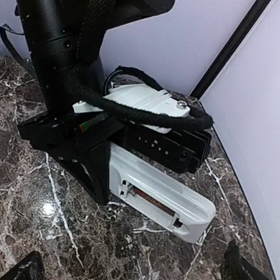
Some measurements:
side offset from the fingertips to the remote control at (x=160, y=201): right: 0.022 meters
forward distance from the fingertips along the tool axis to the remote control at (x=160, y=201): 0.081 meters
